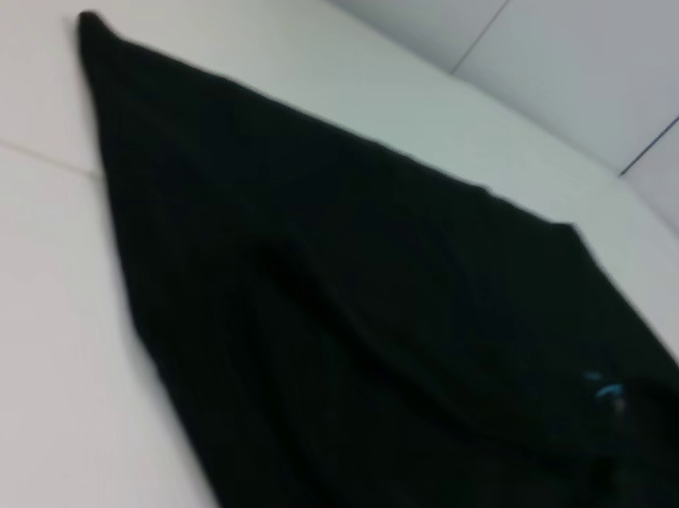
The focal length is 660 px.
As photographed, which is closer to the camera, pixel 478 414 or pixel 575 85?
pixel 478 414

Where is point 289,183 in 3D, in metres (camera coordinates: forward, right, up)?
(0.411, -0.031, 0.044)

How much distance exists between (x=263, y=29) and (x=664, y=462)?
1.566ft

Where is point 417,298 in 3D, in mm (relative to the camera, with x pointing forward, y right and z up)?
(398, 47, -27)

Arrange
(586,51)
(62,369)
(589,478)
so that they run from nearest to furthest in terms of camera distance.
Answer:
1. (62,369)
2. (589,478)
3. (586,51)

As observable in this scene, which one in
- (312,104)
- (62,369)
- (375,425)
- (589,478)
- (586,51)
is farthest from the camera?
(586,51)

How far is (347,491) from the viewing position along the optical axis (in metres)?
0.249

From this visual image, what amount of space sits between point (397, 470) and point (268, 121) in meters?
0.272

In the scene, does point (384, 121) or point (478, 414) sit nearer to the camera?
point (478, 414)

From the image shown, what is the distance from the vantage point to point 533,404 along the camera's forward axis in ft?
1.253

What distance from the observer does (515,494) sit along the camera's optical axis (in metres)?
0.313

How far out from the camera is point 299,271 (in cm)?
34.2

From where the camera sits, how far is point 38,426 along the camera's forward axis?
20.0 cm

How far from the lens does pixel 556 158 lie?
963 mm

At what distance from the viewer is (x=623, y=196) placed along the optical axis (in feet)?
3.421

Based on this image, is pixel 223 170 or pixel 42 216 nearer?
pixel 42 216

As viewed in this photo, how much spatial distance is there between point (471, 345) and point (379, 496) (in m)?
0.155

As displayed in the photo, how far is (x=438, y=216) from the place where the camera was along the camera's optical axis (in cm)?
52.0

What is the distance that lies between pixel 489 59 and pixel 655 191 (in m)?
0.372

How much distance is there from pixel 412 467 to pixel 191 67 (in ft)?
0.993

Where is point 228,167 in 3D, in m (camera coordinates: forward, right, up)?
(0.380, -0.064, 0.050)

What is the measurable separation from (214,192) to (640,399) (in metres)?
0.342

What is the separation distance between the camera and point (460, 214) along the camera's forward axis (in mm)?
549
